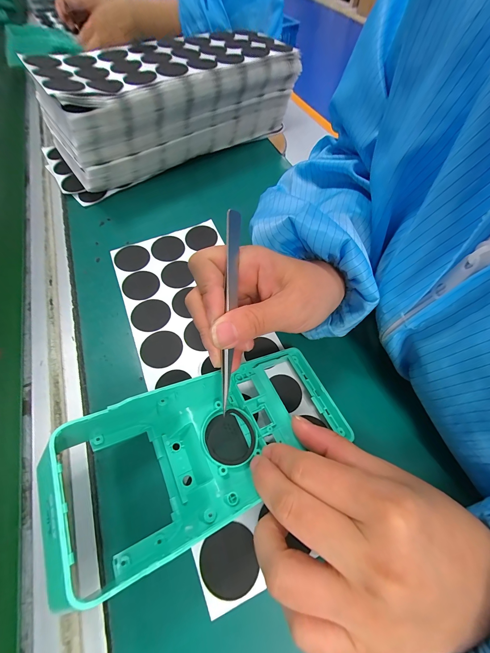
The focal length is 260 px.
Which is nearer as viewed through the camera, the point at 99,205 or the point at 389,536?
the point at 389,536

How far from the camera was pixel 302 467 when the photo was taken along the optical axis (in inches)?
5.14

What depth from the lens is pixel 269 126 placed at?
1.296 ft

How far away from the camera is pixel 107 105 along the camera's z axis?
254 millimetres

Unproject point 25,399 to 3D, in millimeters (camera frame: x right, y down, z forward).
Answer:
(-174, 58, 208)

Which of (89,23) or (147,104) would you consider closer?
(147,104)

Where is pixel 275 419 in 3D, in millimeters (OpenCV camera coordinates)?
(21, 64, 179)

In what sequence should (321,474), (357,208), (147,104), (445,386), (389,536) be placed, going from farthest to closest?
(147,104), (357,208), (445,386), (321,474), (389,536)

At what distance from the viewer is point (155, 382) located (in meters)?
0.21

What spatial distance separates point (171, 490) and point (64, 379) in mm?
123

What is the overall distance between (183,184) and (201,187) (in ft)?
0.07

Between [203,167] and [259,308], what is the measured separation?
304 millimetres

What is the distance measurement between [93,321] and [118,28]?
623mm

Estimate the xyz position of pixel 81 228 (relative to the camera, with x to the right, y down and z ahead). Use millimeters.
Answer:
(-184, -110, 296)

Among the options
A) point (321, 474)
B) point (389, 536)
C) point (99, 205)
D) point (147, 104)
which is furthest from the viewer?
point (99, 205)

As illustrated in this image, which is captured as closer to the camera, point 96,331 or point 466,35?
point 466,35

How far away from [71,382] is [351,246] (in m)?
0.23

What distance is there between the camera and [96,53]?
0.30 m

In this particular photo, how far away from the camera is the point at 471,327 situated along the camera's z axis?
0.13 meters

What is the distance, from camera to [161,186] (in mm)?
343

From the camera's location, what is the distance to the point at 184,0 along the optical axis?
0.45 metres

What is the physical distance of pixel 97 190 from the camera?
31.1 centimetres
